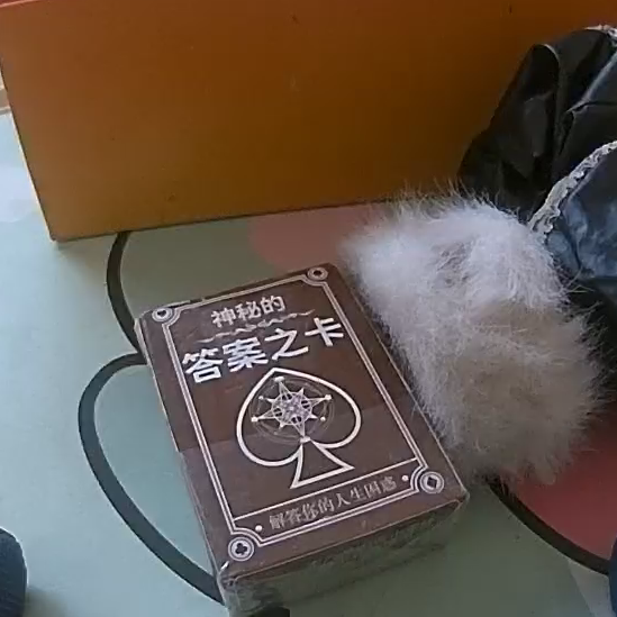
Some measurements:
Input: From this photo, how wide is the brown card box at [316, 468] in m? Reply in plain English.
Output: The true width of the brown card box at [316, 468] is 0.037 m.
Input: What distance separates the orange box at [360, 26] from the camera in m? Reply in plain English.
Output: The orange box at [360, 26] sits 0.139 m from the camera.
Input: Need depth of the brown card box at [316, 468] from the camera. (Unit: m) Reply in plain English.
Output: In this image, the depth of the brown card box at [316, 468] is roughly 0.103 m.
